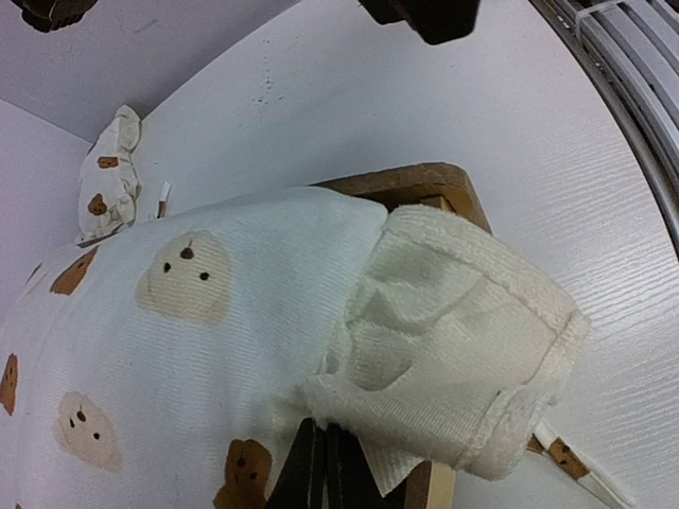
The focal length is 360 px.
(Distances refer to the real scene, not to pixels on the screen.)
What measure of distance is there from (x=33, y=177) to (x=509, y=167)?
71.5 cm

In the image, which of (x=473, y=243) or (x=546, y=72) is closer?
(x=473, y=243)

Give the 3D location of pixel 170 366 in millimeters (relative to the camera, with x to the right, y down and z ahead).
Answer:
(-54, 40, 110)

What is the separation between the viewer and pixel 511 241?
212 millimetres

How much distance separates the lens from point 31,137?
49.9 cm

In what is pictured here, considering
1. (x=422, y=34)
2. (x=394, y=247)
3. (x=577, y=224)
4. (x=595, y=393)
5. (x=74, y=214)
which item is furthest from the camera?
(x=74, y=214)

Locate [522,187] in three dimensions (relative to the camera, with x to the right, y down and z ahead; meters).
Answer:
(0.129, -0.041, 0.216)

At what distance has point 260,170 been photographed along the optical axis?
13.84 inches

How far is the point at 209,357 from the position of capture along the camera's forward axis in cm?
11.1

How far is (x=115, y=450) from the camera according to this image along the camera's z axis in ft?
0.355

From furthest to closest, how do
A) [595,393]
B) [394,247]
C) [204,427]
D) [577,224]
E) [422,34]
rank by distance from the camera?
[577,224]
[595,393]
[394,247]
[204,427]
[422,34]

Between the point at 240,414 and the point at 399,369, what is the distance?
5.4 centimetres

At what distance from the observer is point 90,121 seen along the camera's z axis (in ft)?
1.888

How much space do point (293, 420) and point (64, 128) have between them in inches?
29.85

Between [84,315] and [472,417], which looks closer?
[472,417]

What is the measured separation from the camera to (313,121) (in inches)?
13.04

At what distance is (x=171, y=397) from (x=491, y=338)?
10.8 cm

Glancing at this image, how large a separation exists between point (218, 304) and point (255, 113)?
322 millimetres

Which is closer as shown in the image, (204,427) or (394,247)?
(204,427)

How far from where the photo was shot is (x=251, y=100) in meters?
0.396

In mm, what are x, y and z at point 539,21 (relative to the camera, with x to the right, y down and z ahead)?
(179, -194, 230)

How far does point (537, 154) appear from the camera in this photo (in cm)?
21.4

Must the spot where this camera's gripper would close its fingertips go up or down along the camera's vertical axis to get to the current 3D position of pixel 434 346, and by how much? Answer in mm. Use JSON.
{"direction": "up", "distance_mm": 22}

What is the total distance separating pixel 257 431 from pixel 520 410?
0.083 meters

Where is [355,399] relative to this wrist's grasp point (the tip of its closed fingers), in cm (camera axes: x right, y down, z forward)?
(0.8, -1.1, 0.1)

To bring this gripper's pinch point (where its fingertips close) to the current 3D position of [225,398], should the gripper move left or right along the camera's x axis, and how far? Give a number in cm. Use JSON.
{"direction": "left", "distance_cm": 3.4}

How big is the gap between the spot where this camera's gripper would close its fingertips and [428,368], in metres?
0.035
